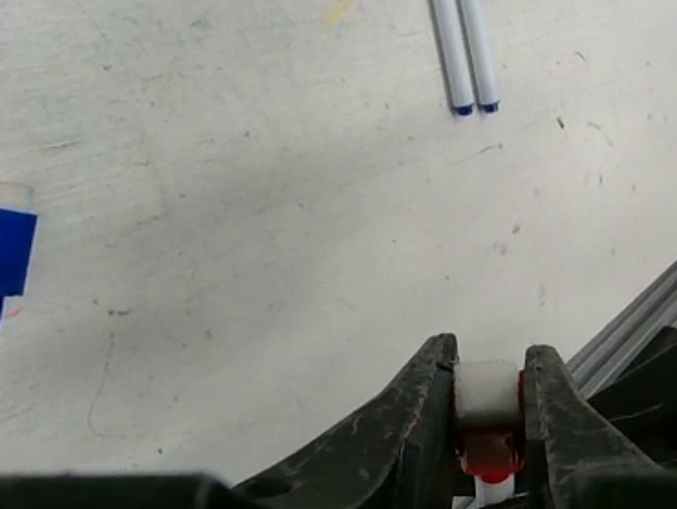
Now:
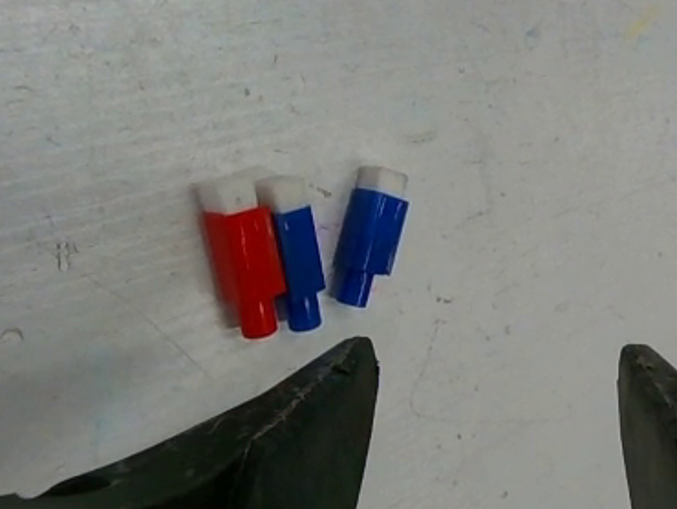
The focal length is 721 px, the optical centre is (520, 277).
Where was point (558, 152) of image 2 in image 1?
[251, 147]
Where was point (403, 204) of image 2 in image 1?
[29, 218]
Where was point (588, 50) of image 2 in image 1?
[275, 38]
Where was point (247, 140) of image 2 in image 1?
out of view
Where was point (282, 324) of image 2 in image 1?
out of view
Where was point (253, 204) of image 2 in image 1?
out of view
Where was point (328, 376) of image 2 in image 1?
on the gripper
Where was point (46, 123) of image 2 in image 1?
out of view
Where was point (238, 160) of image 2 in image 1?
out of view
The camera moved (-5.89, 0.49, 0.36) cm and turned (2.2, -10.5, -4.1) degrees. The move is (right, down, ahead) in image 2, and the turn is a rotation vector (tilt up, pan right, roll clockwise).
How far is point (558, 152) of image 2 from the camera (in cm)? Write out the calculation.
Same point in image 1: (251, 147)
Lens distortion: small
With the camera's turn undone = (251, 147) rotated by (-2.2, 10.5, 4.1) degrees = (403, 168)
Shift in x = 403 − 558 = -155 px
Pixels from centre = 403 − 520 = -117 px
Depth = (focal length × move right − pixels from centre × move ahead) ÷ shift = (721 × (-5.89) − (-117) × 0.36) ÷ (-155) = (-4246.69 − (-42.12)) ÷ (-155) = -4204.57 ÷ (-155) = 27.1 cm
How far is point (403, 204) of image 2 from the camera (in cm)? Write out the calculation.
Same point in image 1: (29, 218)
Lens distortion: too large to triangulate
Depth by eye ≈ 20.5 cm
